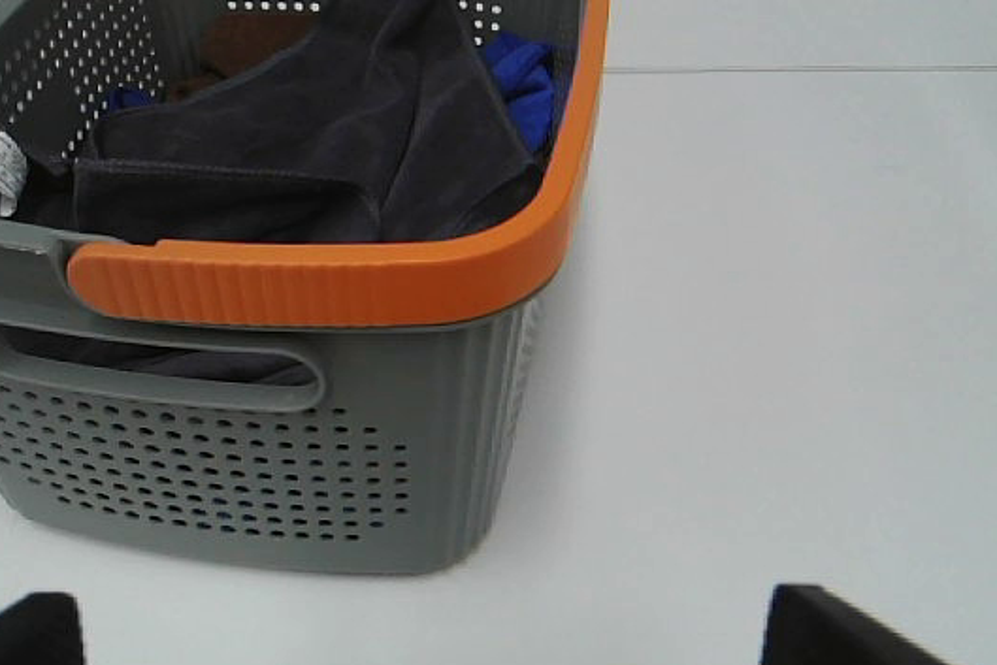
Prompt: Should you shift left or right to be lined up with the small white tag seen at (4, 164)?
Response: left

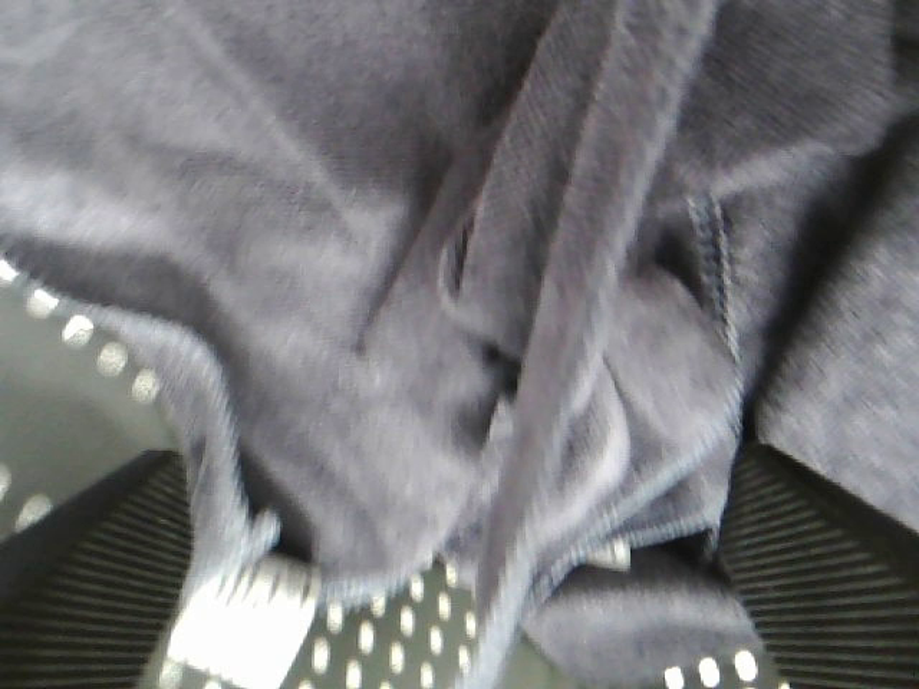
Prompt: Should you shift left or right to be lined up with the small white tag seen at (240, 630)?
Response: left

